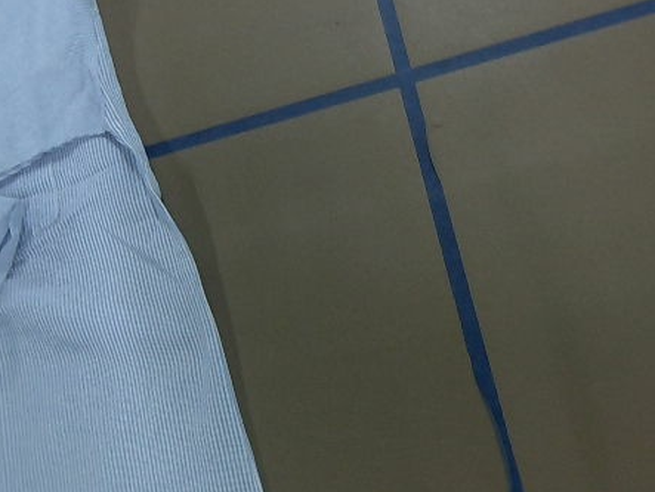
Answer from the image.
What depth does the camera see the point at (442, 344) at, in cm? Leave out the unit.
38.4

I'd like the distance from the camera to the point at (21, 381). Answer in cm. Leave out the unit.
43.0

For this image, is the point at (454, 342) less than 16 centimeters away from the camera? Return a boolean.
false

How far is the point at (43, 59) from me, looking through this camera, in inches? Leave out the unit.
18.5

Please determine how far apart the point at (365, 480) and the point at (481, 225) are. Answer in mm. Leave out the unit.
157

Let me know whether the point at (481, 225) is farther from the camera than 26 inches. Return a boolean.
false

